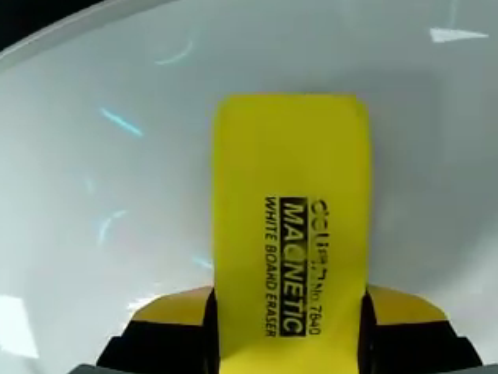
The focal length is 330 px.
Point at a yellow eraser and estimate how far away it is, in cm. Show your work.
Position in the image: (292, 153)
Edge pixels: (215, 252), (366, 252)
Apparent size = 366 - 215 = 151 px
Physical size ≈ 4.2 cm
Depth = focal length * physical size / apparent size = 330 * 4.2 / 151 = 9.2 cm
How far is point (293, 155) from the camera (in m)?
0.091
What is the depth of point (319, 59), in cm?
13.4
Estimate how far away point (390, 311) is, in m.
0.082
